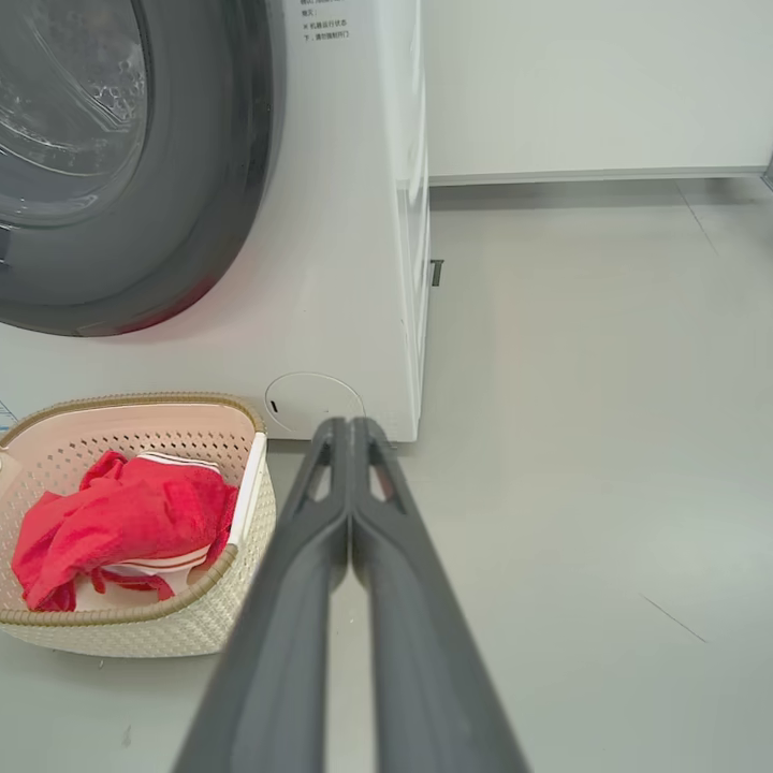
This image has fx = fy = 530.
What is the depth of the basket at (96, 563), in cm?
48.6
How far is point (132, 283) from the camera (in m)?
0.418
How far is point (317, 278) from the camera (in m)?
0.438
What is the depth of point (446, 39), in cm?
78.2
